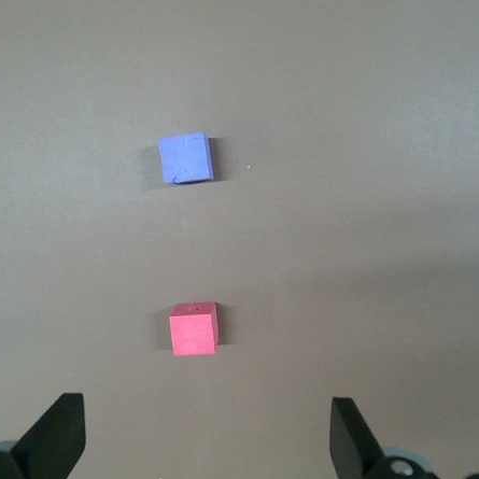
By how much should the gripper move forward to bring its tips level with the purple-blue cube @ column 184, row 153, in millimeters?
About 395 mm
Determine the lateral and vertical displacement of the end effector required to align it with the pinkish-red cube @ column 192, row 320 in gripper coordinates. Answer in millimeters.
50 mm to the left, 54 mm down
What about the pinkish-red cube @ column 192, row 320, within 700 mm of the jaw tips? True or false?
True
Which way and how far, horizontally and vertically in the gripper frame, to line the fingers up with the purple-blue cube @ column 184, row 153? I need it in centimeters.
5.6 cm to the left, 17.1 cm up
